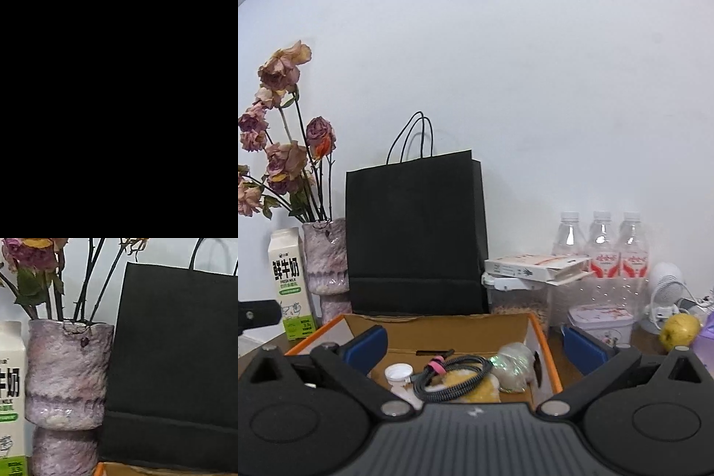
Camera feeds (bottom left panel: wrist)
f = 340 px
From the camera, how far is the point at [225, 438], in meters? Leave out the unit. 0.410
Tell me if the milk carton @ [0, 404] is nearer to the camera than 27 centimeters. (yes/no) No
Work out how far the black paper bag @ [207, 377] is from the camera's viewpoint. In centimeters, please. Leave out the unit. 41.6
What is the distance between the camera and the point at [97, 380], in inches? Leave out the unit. 18.0
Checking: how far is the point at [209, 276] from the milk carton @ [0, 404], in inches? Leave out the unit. 12.5
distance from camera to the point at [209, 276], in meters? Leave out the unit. 0.413
